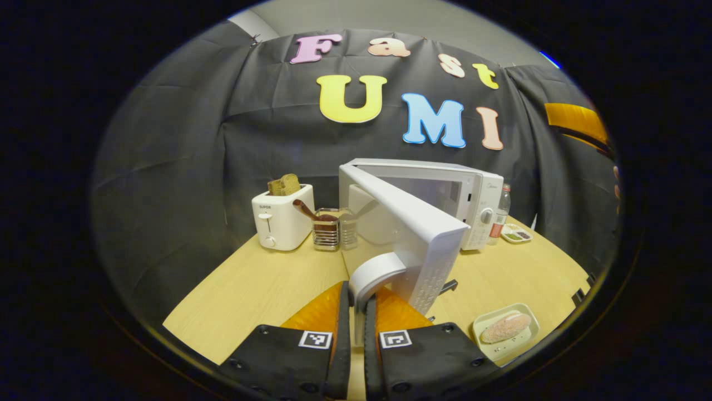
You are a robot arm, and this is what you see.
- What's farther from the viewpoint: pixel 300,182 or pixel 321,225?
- Pixel 300,182.
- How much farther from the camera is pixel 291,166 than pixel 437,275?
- 69.9 centimeters.
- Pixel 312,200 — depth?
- 65.0 centimeters.
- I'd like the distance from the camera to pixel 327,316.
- 8.6 centimeters.
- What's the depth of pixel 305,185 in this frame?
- 64.0 centimeters.
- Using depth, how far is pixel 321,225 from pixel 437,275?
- 42.5 centimeters.
